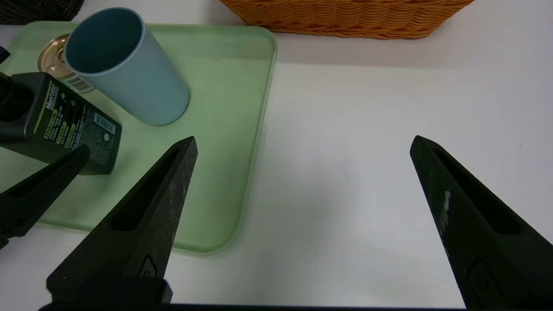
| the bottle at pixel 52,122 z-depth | 236 mm |
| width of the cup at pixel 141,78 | 67 mm |
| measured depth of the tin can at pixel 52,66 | 329 mm |
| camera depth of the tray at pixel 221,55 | 346 mm |
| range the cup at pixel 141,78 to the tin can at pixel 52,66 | 176 mm |
